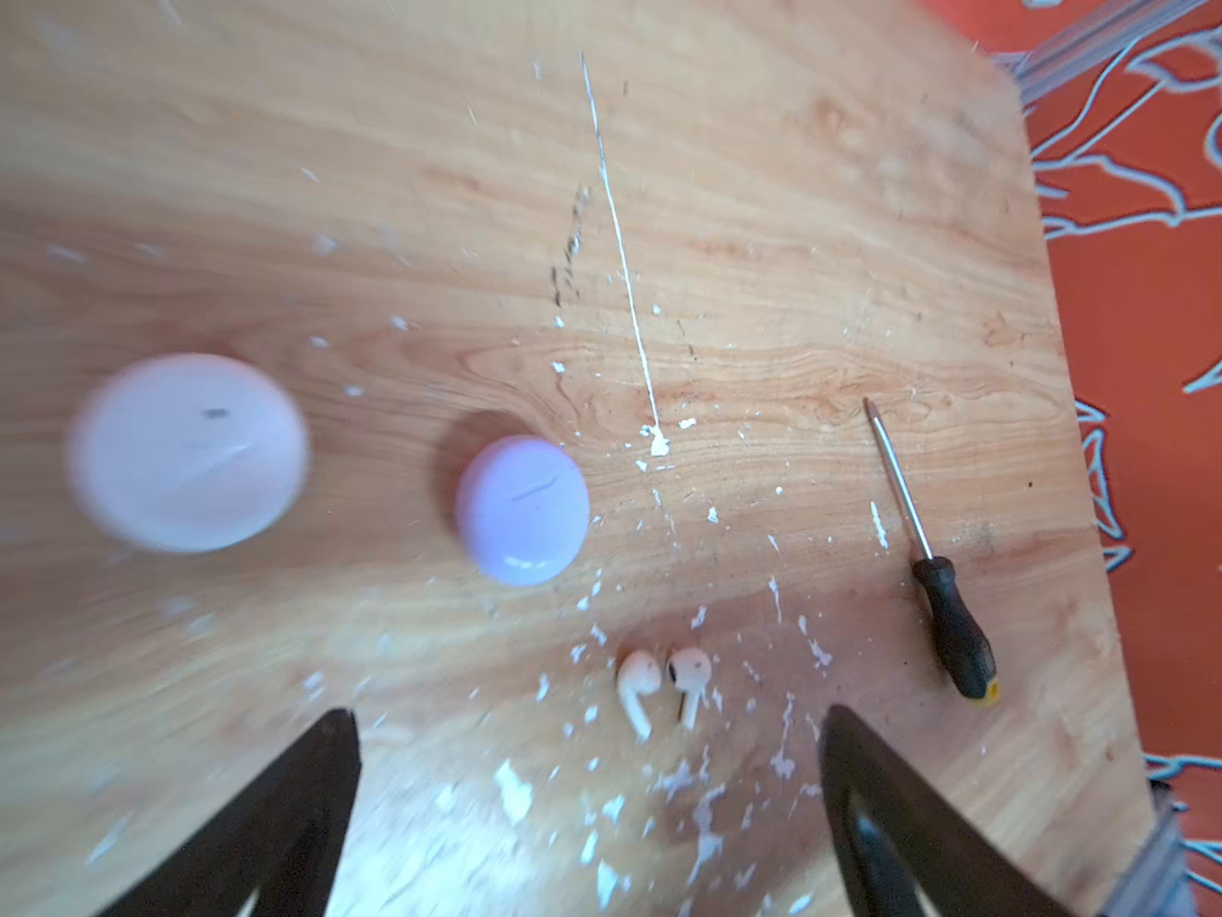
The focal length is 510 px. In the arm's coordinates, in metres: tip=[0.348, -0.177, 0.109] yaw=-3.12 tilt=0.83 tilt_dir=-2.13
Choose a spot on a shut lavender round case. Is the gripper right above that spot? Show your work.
Shut lavender round case: at (523, 509)
Going straight down, the gripper lands at: (434, 652)
Gap right in the picture ~ 0.023 m
Gap up in the picture ~ 0.046 m
Picture right, in the arm's axes = (cos(yaw), sin(yaw)) = (cos(-3.12), sin(-3.12)) = (-1.000, -0.022)
Picture up, in the arm's axes = (-sin(yaw), cos(yaw)) = (0.022, -1.000)
Move = gap right * picture right + gap up * picture up = 0.023 * (-1.000, -0.022) + 0.046 * (0.022, -1.000) = (-0.022, -0.047) m
Target = tip + move = (0.348, -0.177) + (-0.022, -0.047) = (0.326, -0.224) m
Length of the move = sqrt((-0.022)**2 + (-0.047)**2) = 0.052 m
Lined up (within 0.02 m)? 0.052 >= 0.02, so no
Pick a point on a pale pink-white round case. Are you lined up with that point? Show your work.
Pale pink-white round case: at (189, 453)
Going straight down, the gripper lands at: (434, 652)
Gap right in the picture ~ -0.071 m
Gap up in the picture ~ 0.056 m
Picture right, in the arm's axes = (cos(yaw), sin(yaw)) = (cos(-3.12), sin(-3.12)) = (-1.000, -0.022)
Picture up, in the arm's axes = (-sin(yaw), cos(yaw)) = (0.022, -1.000)
Move = gap right * picture right + gap up * picture up = -0.071 * (-1.000, -0.022) + 0.056 * (0.022, -1.000) = (0.072, -0.054) m
Target = tip + move = (0.348, -0.177) + (0.072, -0.054) = (0.420, -0.231) m
Length of the move = sqrt(0.072**2 + (-0.054)**2) = 0.090 m
Lined up (within 0.02 m)? 0.090 >= 0.02, so no
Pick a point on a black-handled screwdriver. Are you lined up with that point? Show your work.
Black-handled screwdriver: at (951, 612)
Going straight down, the gripper lands at: (434, 652)
Gap right in the picture ~ 0.312 m
Gap up in the picture ~ -0.005 m, after correcting for the viewing angle (in raw pixels, the point is above the landing spot)
Picture right, in the arm's axes = (cos(yaw), sin(yaw)) = (cos(-3.12), sin(-3.12)) = (-1.000, -0.022)
Picture up, in the arm's axes = (-sin(yaw), cos(yaw)) = (0.022, -1.000)
Move = gap right * picture right + gap up * picture up = 0.312 * (-1.000, -0.022) + (-0.005) * (0.022, -1.000) = (-0.312, -0.002) m
Target = tip + move = (0.348, -0.177) + (-0.312, -0.002) = (0.036, -0.179) m
Length of the move = sqrt((-0.312)**2 + (-0.002)**2) = 0.312 m
Lined up (within 0.02 m)? 0.312 >= 0.02, so no
